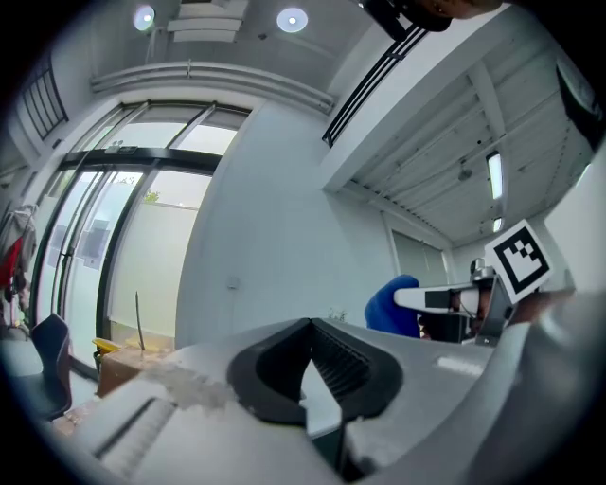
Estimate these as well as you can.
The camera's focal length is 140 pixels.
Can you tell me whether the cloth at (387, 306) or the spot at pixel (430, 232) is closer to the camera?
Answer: Looks like the cloth at (387, 306).
